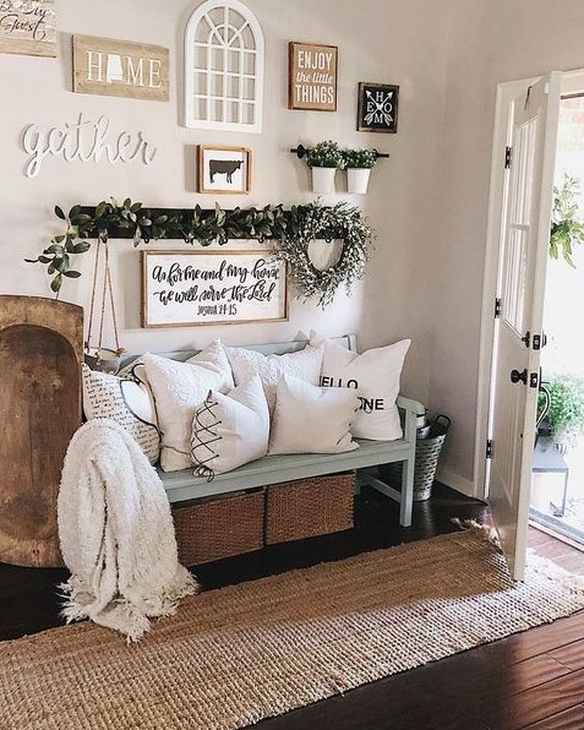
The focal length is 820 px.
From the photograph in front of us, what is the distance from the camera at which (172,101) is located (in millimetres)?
3490

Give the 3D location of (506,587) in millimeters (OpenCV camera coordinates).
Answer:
(846, 878, 3216)

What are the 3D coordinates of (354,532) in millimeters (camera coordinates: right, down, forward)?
(286, 765, 3723)

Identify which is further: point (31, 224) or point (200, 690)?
point (31, 224)

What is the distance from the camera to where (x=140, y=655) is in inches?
105

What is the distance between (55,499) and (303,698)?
4.42ft

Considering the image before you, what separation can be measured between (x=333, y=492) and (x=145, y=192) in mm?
1552

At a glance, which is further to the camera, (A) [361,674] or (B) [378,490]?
(B) [378,490]

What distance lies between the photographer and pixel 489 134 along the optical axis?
13.1 feet

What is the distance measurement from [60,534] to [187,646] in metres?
0.71

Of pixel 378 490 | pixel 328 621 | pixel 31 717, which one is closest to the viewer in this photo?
pixel 31 717

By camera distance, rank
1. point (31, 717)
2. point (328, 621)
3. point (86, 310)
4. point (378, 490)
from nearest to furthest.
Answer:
1. point (31, 717)
2. point (328, 621)
3. point (86, 310)
4. point (378, 490)

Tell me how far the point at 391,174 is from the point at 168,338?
1.45 metres

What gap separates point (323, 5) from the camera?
3809mm

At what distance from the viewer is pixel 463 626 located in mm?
2910

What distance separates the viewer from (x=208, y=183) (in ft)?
11.8

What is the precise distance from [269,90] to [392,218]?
922mm

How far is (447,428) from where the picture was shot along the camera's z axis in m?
4.28

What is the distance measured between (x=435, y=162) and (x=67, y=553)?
2.67 metres

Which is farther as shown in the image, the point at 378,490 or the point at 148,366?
the point at 378,490

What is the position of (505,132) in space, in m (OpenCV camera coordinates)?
(1.01, -1.10, 3.89)

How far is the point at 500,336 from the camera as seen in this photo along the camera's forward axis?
393cm

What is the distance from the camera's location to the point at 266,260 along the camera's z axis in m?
3.85
